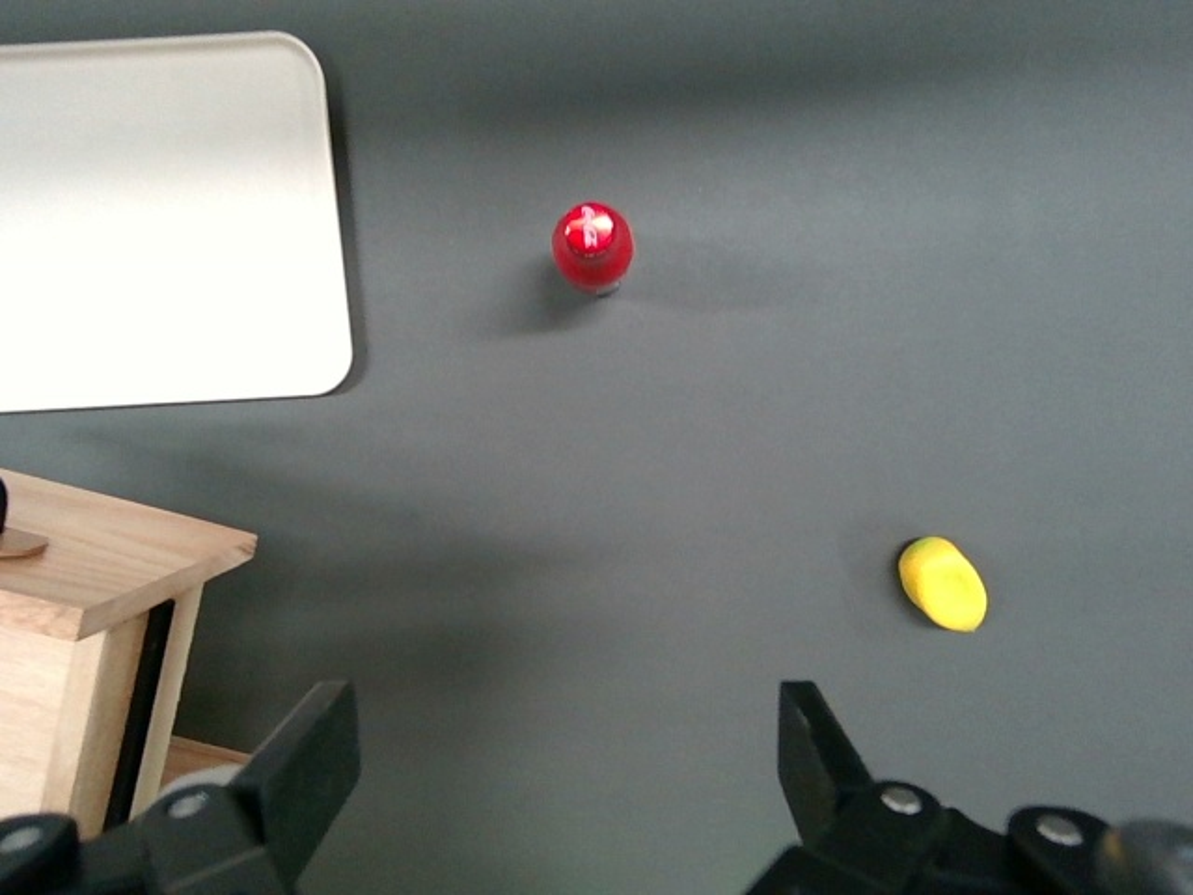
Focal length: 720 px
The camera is 0.59 m above the table.
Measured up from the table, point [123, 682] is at 0.23 m.
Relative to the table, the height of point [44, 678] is 0.24 m.
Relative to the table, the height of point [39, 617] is 0.29 m.
